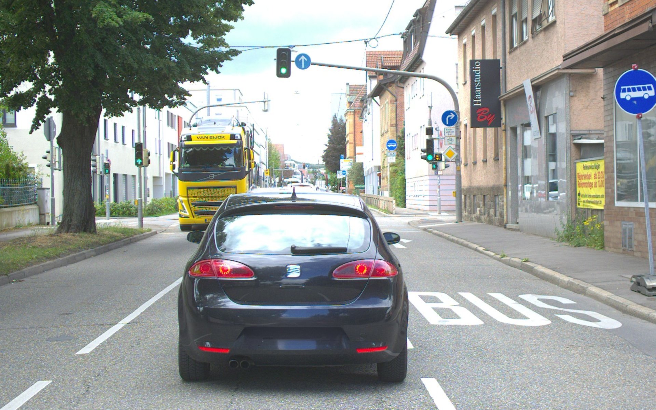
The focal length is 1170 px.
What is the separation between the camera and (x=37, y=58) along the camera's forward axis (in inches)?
1178

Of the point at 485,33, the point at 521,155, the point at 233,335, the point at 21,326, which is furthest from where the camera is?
the point at 485,33

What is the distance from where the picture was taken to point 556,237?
94.5 feet

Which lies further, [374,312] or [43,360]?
[43,360]

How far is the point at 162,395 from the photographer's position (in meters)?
8.46

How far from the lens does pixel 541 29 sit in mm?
30577

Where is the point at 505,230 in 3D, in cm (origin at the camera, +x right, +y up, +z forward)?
(516, -84, 3357)

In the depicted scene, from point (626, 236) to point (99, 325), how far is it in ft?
41.0

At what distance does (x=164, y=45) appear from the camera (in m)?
31.9

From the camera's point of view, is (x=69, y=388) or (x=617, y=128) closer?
(x=69, y=388)

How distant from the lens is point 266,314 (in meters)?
8.15

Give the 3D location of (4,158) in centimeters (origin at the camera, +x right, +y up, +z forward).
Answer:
(-1095, 143, 3991)

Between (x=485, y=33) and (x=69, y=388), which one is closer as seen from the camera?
(x=69, y=388)

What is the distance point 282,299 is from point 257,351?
1.31 feet

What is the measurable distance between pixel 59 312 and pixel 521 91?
71.1ft

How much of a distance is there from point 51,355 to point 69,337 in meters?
1.37

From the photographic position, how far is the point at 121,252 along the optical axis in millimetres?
28214

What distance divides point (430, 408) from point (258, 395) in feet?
4.12

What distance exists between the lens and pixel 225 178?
135 ft

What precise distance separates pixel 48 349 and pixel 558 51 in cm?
1983

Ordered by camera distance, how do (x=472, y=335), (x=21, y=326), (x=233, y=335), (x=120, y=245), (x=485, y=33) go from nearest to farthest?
(x=233, y=335)
(x=472, y=335)
(x=21, y=326)
(x=120, y=245)
(x=485, y=33)

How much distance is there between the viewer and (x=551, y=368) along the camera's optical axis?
989cm

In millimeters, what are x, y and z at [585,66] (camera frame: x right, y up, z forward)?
(4973, 2557, 22422)
